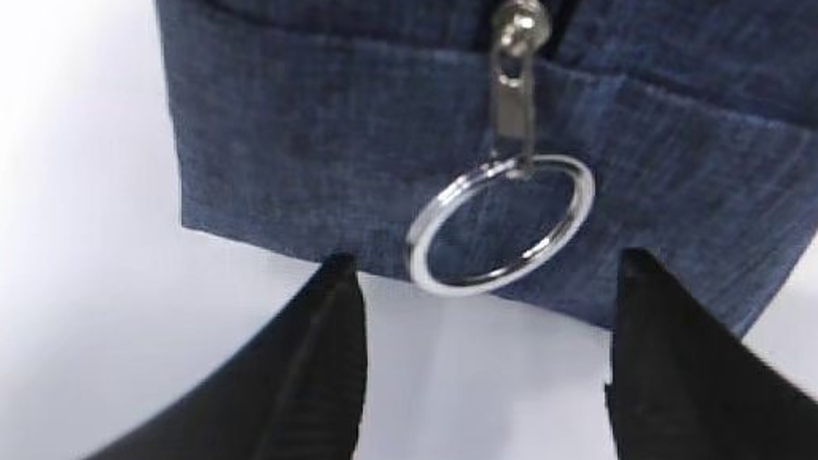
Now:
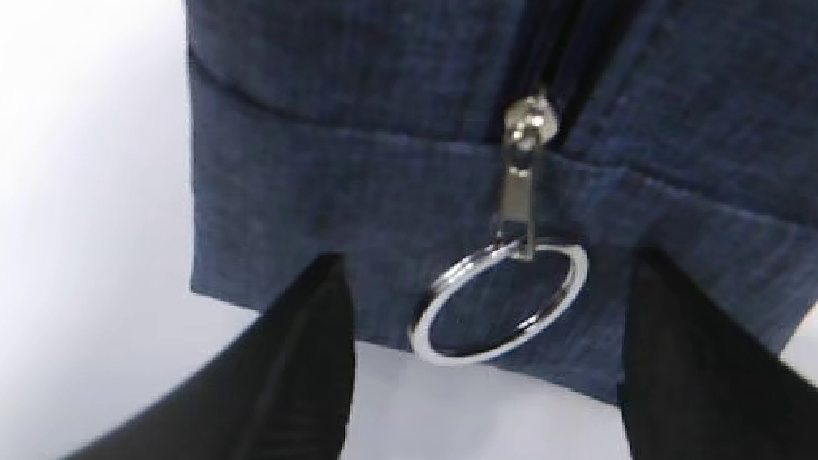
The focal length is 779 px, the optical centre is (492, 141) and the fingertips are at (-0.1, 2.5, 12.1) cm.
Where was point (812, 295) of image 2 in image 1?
out of view
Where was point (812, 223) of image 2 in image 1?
out of view
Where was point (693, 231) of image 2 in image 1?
[699, 144]
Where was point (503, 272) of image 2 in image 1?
[500, 192]
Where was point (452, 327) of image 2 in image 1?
[450, 251]
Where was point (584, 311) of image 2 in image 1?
[586, 235]
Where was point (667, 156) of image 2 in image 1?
[669, 59]
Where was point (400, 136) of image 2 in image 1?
[380, 42]
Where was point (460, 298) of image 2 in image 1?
[457, 221]
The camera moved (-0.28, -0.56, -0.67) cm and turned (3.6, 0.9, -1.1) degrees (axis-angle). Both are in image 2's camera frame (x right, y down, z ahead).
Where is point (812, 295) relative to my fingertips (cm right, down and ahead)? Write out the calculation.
Same point in image 1: out of view, so can't triangulate
Depth by eye ≈ 12.3 cm
Right of the camera = (x − centre x) × depth / focal length = (812 − 492) × 12.3 / 779 = 5.1 cm
Down from the camera = (y − centre y) × depth / focal length = (295 − 141) × 12.3 / 779 = 2.4 cm
From the fingertips = (right, down, depth) − fingertips = (5.1, 2.4, 12.3) − (-0.1, 2.5, 12.1) = (5.2, -0.1, 0.2) cm
Between the fingers? no
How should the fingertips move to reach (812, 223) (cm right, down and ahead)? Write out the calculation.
Same point in image 1: out of view, so can't triangulate
Depth by eye ≈ 10.9 cm
Right of the camera = (x − centre x) × depth / focal length = (812 − 492) × 10.9 / 779 = 4.5 cm
Down from the camera = (y − centre y) × depth / focal length = (223 − 141) × 10.9 / 779 = 1.1 cm
From the fingertips = (right, down, depth) − fingertips = (4.5, 1.1, 10.9) − (-0.1, 2.5, 12.1) = (4.6, -1.4, -1.2) cm
Between the fingers? no
